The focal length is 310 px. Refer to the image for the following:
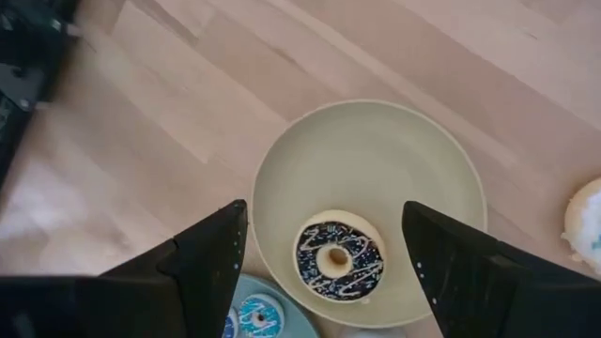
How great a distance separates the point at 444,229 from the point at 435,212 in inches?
0.53

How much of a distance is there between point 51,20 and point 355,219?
40.2 cm

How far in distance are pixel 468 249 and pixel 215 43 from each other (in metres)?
0.309

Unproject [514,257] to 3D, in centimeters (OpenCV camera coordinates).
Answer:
(4.7, 2.0, 6.6)

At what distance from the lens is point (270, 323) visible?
306mm

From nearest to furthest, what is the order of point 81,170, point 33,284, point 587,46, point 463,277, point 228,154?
1. point 33,284
2. point 463,277
3. point 587,46
4. point 228,154
5. point 81,170

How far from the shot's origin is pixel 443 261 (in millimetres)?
83

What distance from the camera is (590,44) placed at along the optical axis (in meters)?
0.226

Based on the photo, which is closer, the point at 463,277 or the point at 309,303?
the point at 463,277

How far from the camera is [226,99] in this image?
316 mm

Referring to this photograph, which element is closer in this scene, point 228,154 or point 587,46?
point 587,46

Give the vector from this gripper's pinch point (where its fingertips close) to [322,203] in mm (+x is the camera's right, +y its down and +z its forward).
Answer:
(12, 15, 185)

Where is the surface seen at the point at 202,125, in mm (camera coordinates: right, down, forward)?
(-104, -47, 327)

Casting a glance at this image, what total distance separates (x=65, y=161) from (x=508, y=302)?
481 mm

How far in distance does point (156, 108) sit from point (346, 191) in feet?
0.756

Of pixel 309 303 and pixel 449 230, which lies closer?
pixel 449 230

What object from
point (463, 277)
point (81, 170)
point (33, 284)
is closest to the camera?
point (33, 284)

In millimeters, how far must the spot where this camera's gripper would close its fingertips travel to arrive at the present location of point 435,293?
40

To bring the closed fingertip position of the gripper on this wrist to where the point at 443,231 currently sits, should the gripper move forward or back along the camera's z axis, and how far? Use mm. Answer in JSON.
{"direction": "back", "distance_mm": 27}

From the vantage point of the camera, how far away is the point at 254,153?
31.3 centimetres

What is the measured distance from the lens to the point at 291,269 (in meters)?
0.293

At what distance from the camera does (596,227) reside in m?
0.221

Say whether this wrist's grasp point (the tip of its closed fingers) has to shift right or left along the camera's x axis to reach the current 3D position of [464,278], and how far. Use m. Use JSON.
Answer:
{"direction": "right", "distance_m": 0.030}

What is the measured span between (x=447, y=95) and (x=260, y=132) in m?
0.175

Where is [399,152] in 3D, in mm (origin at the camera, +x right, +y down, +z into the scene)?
(87, -14, 262)

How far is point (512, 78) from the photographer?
242 mm

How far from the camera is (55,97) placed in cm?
38.5
